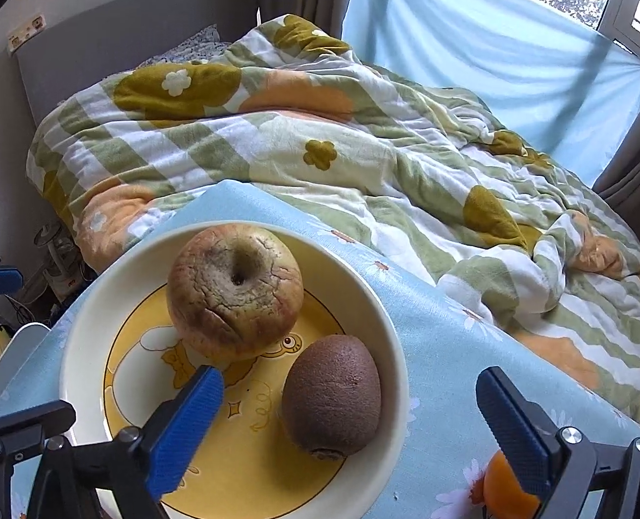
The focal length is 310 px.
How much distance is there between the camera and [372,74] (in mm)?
648

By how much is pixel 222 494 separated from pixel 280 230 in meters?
0.161

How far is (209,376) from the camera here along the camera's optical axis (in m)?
0.099

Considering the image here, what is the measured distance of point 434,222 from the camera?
53.4cm

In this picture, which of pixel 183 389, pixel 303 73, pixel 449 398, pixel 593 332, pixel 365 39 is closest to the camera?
pixel 183 389

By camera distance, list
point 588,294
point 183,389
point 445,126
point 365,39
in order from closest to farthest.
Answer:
point 183,389 < point 588,294 < point 445,126 < point 365,39

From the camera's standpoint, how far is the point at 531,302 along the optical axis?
1.242 feet

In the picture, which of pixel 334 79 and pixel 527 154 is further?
pixel 527 154

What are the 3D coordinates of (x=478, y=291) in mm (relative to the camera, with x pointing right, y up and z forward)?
(201, -39, 349)

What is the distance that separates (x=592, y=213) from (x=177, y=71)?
125.6cm

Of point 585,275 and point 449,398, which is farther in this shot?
point 585,275

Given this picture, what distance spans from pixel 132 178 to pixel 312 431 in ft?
2.057

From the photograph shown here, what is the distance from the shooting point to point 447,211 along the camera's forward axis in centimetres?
54.1

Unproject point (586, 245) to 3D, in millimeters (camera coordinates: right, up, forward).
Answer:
(616, 49, 506)

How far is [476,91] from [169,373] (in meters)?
1.389

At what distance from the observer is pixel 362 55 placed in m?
1.205

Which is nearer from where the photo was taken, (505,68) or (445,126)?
(445,126)

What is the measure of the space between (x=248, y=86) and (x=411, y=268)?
56.1 centimetres

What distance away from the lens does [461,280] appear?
36.7 centimetres

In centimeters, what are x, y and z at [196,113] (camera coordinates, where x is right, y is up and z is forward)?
(-30.7, 35.9, 64.0)

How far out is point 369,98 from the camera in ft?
2.164

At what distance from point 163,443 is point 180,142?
0.644 m

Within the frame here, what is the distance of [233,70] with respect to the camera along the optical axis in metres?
0.614
